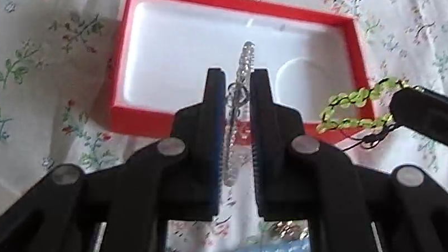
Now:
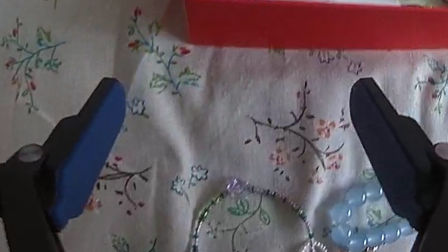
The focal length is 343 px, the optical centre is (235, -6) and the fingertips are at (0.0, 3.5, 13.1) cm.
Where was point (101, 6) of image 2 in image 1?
[41, 94]
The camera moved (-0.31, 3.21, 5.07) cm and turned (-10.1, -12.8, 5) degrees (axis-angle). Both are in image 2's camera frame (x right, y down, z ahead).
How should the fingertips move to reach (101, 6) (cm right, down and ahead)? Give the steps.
Match in image 1: (41, 94)
Lens distortion: too large to triangulate
Depth by eye ~ 18.4 cm
Right of the camera ~ -7.6 cm
Down from the camera ~ 0.7 cm
Offset = (right, down, depth) - fingertips = (-7.6, 0.7, 18.4) - (0.0, 3.5, 13.1) = (-7.6, -2.8, 5.3) cm
Between the fingers? no
